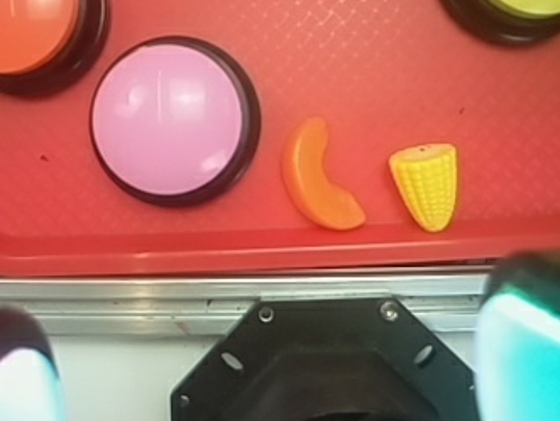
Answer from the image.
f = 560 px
**Depth of the surface at (x=110, y=220) from the viewer?
A: 18.4 cm
B: 31.1 cm**
B

**What's the distance to the surface at (x=264, y=21) from the camera position?
A: 30.1 cm
B: 129.5 cm
C: 62.4 cm**
A

**How far do you reckon the surface at (x=200, y=298) is from the surface at (x=427, y=317)?
A: 51.0 cm
B: 6.0 cm
C: 25.0 cm
D: 12.3 cm**
D

